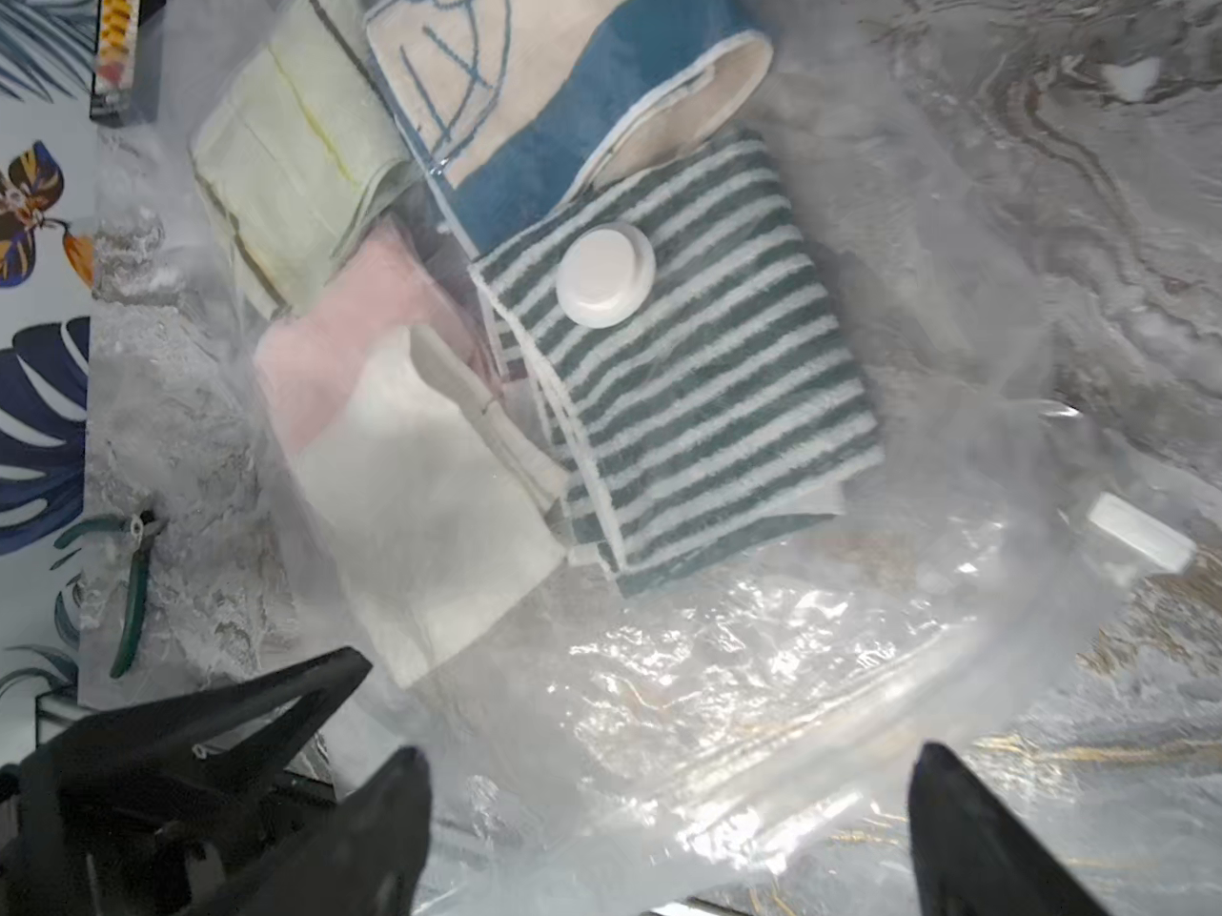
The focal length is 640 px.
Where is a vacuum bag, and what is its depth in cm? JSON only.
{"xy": [779, 682], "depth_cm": 34.4}
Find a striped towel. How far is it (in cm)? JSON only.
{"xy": [708, 396], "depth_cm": 33.9}
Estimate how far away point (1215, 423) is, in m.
0.281
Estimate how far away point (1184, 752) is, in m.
0.280
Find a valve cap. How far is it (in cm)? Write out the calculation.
Location: (606, 274)
Edge pixels: (560, 307), (649, 244)
Size in the image = √((649 − 560)² + (307 − 244)²) = 109 px
True size ≈ 5.8 cm
Depth = focal length × true size / size in the image = 640 × 5.8 / 109 = 34.1 cm
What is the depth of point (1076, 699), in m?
0.295
